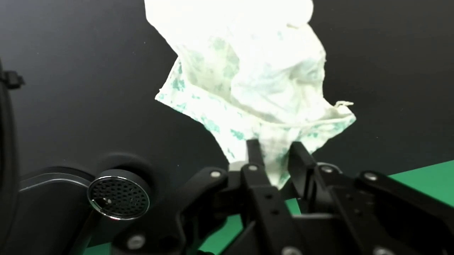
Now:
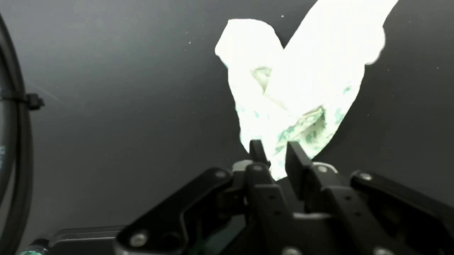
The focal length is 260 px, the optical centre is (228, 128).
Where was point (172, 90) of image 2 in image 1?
out of view
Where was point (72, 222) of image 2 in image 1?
out of view
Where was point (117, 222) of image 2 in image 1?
[34, 167]
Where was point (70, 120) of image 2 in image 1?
out of view
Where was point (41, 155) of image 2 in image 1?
out of view
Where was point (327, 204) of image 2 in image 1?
on the gripper
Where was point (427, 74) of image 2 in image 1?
out of view
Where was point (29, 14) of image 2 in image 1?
out of view
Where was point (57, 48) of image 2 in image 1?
out of view
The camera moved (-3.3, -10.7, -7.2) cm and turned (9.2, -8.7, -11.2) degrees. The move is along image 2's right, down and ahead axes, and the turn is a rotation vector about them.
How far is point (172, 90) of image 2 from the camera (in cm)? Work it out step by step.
Match in image 1: out of view, so can't triangulate
Depth ~ 37.5 cm
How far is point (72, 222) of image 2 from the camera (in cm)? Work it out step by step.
Match in image 1: out of view, so can't triangulate
Depth ~ 52.7 cm
